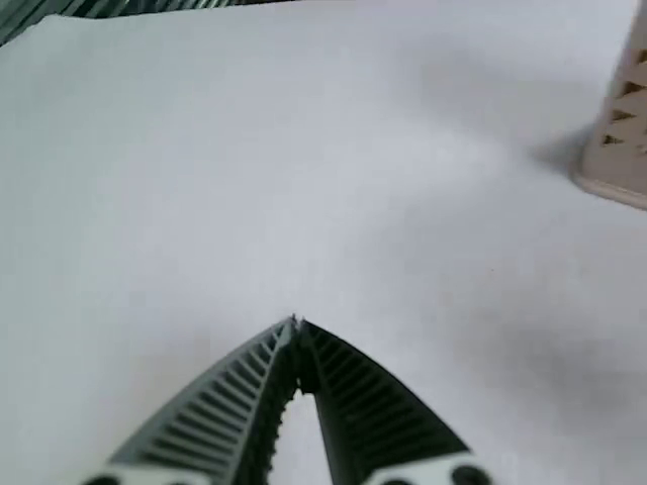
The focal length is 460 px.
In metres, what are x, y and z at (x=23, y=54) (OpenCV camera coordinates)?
(-0.321, -0.202, 0.487)

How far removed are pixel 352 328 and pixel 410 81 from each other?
0.635 ft

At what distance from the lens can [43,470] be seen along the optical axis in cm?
22.8

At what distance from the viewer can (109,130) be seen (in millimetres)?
375

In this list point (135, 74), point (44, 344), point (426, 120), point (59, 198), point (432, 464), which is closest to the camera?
point (432, 464)

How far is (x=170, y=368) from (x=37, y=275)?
0.428 ft

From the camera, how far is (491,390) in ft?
0.667

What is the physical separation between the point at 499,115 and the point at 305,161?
0.422 feet

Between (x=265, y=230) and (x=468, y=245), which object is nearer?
(x=468, y=245)

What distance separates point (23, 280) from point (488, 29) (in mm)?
374

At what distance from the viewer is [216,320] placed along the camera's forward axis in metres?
0.254

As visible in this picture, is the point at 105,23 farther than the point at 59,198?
Yes

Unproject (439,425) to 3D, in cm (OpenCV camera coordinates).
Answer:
(2.2, 3.5, 8.8)

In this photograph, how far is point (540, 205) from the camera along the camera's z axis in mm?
251

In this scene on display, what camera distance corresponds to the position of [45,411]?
9.68 inches

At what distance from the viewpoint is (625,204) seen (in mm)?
238

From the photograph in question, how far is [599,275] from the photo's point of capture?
8.77 inches

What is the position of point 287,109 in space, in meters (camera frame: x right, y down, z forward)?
(-0.027, -0.100, 0.342)

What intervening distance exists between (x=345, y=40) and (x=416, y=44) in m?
0.059

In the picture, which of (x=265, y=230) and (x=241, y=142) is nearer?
(x=265, y=230)

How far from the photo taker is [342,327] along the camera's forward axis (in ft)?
0.774

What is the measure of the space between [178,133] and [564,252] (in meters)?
0.279

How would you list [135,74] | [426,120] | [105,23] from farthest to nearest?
[105,23] > [135,74] > [426,120]
